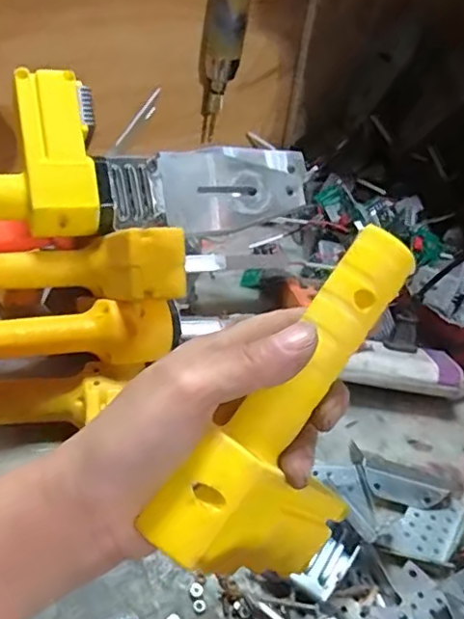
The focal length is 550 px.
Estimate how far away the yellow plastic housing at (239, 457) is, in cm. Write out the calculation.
Opposite edges: (413, 255), (174, 562)
Real size ≈ 16.2 cm
Size in pixels = √((413 − 174)² + (562 − 255)²) = 389 px
Distance = focal length × real size ÷ size in pixels = 550 × 16.2 ÷ 389 = 22.9 cm
